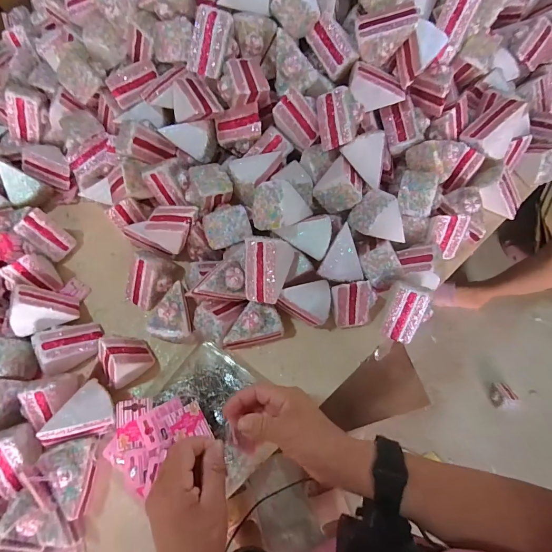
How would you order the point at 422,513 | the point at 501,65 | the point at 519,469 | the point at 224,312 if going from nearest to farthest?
the point at 422,513 → the point at 224,312 → the point at 501,65 → the point at 519,469

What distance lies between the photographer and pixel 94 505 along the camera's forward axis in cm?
47.8

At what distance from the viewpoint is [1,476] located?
46.3 centimetres

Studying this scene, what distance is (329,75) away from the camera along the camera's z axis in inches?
23.31

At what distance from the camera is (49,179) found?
0.703 meters

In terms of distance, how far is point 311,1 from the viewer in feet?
1.802

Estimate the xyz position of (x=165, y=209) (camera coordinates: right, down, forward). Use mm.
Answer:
(-173, -104, 545)

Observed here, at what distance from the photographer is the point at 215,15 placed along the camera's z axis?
1.751ft

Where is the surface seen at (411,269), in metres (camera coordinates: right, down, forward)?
(0.219, -0.011, 0.561)

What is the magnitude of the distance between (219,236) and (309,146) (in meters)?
0.219

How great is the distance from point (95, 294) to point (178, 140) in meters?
0.310

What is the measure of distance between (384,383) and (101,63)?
858mm

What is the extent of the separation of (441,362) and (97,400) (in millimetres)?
1246

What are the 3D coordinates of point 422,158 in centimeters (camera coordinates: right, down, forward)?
(23.7, -19.0, 56.4)

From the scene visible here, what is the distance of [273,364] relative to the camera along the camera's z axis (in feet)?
1.786

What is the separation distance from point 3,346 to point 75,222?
0.877ft

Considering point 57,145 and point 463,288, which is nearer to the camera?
point 57,145

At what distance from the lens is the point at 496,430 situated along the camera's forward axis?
130.9cm

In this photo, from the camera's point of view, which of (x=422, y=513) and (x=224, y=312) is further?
(x=224, y=312)

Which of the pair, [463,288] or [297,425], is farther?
[463,288]

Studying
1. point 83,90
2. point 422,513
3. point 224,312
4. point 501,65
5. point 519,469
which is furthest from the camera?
point 519,469

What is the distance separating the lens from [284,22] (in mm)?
581

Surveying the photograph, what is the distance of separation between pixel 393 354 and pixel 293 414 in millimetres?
534
